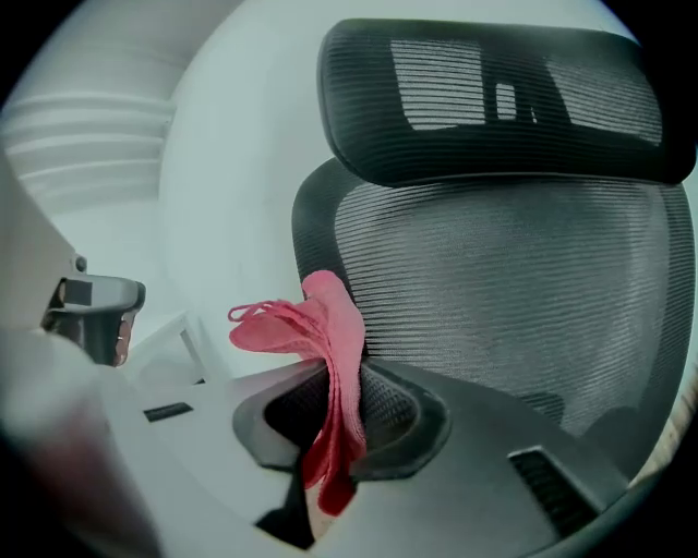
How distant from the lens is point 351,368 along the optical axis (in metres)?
0.090

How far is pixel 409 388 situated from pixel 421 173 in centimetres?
12.4

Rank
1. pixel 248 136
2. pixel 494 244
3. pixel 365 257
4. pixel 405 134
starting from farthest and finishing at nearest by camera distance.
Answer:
pixel 248 136, pixel 365 257, pixel 494 244, pixel 405 134

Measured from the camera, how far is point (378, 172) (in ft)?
0.313

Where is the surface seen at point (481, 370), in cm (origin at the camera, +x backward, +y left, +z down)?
(-9.9, -10.4, 7.4)

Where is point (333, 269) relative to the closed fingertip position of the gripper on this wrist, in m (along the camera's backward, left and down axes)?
(-0.053, 0.009, -0.059)

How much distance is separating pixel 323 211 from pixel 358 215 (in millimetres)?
39

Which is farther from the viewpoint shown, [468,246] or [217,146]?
[217,146]

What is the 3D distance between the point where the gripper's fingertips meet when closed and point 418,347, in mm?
67

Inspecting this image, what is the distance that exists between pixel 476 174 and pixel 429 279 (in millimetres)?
86

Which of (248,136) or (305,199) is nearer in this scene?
(305,199)

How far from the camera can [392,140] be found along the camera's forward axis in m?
0.078

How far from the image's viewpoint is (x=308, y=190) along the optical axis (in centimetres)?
16.6

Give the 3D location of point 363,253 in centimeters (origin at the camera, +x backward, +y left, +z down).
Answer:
(-14.9, -1.3, -2.1)

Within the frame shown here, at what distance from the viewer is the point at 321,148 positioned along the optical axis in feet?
0.736

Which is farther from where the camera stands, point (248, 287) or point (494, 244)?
point (248, 287)

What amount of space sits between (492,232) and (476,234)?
0.013 m

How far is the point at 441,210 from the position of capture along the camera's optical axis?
111mm

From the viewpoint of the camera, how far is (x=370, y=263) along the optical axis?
14.5 centimetres

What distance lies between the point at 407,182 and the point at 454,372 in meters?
0.150

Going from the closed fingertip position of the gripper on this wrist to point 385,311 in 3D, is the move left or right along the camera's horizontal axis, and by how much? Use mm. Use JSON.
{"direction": "right", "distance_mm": 38}

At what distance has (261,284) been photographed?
1.103 feet

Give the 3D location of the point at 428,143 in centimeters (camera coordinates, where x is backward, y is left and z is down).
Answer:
(-7.7, -4.7, -7.9)

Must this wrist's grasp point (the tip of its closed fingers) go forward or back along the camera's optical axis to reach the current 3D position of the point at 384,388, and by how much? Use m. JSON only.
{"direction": "back", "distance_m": 0.036}

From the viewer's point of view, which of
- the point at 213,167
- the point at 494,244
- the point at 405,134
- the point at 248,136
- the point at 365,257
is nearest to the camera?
the point at 405,134

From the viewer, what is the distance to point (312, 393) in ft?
0.251

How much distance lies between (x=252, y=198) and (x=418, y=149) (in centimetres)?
34.9
